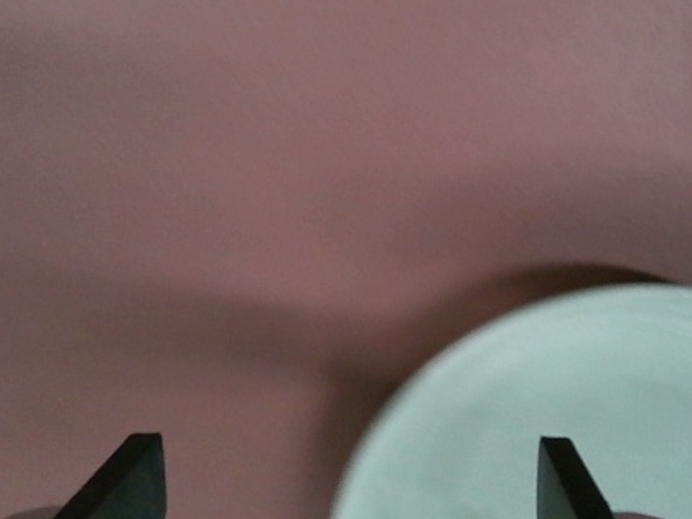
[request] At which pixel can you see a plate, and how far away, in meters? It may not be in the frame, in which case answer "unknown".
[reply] (681, 406), 0.22 m
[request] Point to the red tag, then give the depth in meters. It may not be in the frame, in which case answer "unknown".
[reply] unknown
